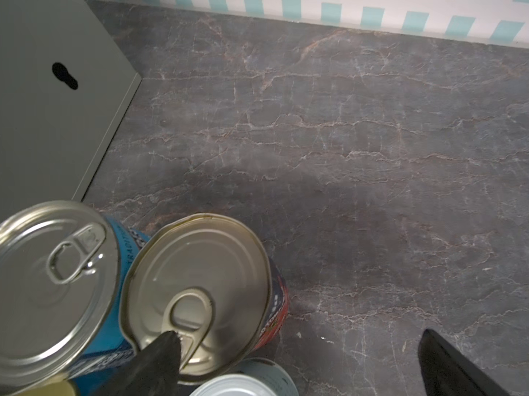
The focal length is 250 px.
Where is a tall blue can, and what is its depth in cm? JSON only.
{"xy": [35, 287], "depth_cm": 12.4}
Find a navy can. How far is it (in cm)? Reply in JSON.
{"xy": [198, 279], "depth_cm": 12.2}
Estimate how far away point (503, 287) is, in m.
0.212
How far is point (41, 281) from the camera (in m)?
0.125
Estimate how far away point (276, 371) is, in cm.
18.3
